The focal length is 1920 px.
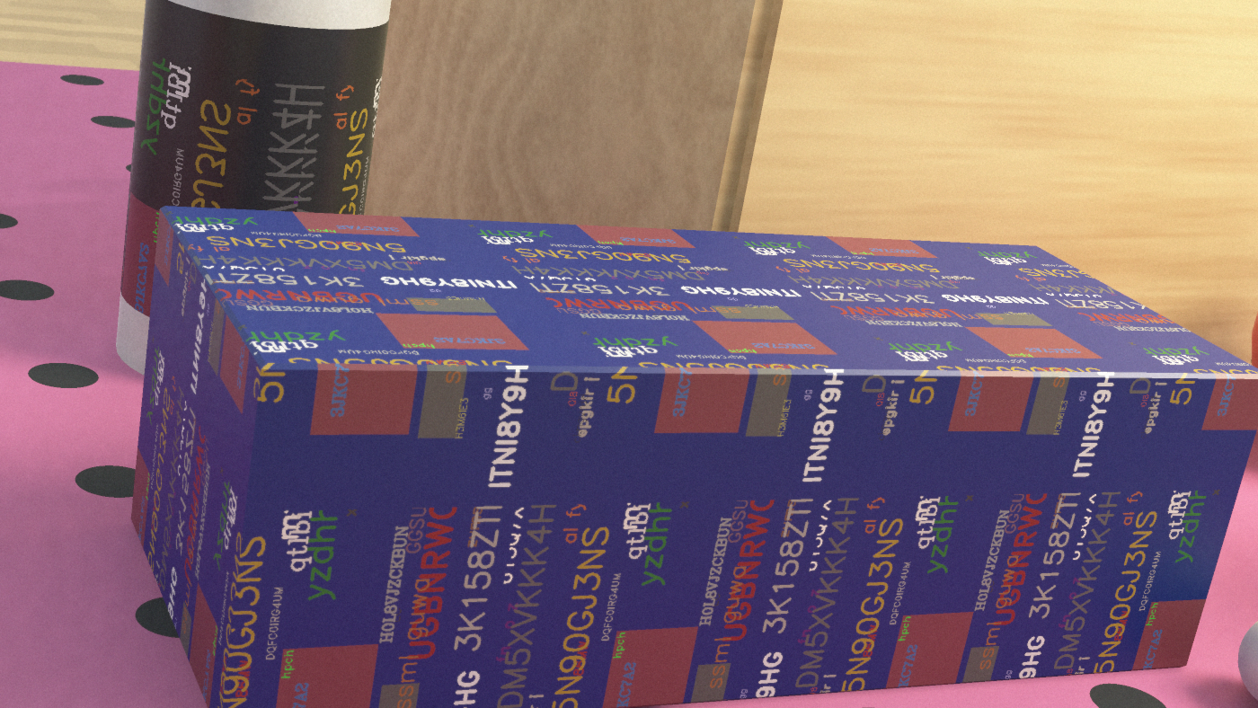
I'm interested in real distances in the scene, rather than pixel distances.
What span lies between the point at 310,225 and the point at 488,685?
97 mm

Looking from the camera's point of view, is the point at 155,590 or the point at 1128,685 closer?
the point at 155,590

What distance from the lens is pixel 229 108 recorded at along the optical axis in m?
0.436

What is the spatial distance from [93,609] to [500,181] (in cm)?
22.6

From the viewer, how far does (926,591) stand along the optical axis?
0.370 m

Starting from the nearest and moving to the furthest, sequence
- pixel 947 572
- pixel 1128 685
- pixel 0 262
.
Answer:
pixel 947 572, pixel 1128 685, pixel 0 262

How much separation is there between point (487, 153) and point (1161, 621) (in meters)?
0.244

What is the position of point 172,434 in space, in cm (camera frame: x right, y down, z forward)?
(-8.4, 1.5, 35.4)

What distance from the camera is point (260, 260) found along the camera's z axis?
0.345 meters

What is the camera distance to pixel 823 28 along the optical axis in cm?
45.7

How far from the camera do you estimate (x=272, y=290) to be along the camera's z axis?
331 millimetres

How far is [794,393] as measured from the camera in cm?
34.0

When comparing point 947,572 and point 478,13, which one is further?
point 478,13

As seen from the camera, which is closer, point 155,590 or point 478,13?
point 155,590

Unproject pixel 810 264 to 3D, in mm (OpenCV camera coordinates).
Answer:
(38, -19, 405)

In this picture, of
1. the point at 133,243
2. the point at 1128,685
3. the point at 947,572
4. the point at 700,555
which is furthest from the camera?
the point at 133,243

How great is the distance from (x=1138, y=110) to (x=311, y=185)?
23.1 cm

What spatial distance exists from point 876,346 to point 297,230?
4.40 inches

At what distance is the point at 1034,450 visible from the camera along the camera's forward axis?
1.206ft

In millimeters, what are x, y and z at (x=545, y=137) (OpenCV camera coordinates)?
(-23, -59, 526)

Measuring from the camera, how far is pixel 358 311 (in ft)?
1.077

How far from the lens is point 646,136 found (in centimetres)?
48.7
